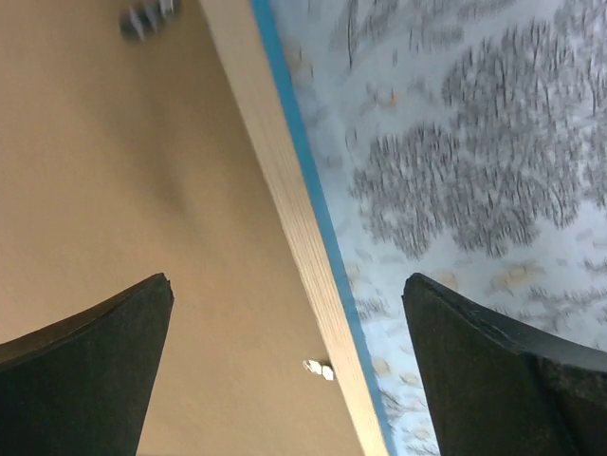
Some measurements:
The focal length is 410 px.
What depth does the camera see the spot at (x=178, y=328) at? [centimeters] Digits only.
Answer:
22.5
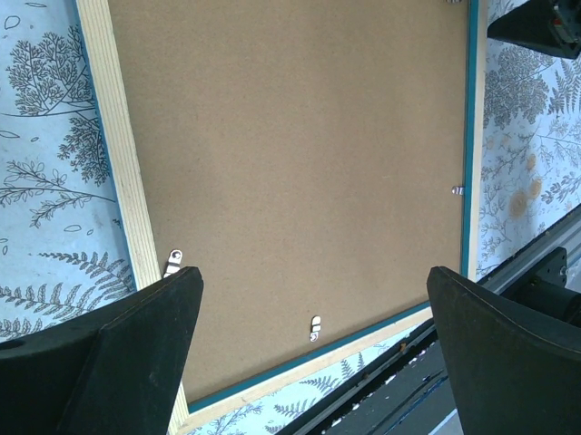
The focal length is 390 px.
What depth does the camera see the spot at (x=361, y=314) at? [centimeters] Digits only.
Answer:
36.9
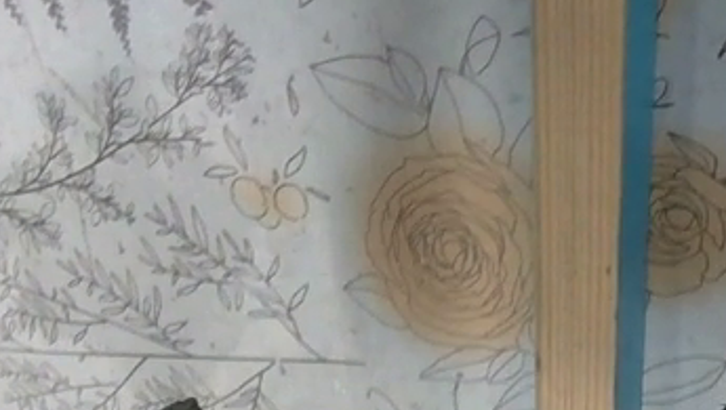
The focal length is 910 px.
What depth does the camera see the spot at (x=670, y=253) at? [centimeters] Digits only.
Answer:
15.6
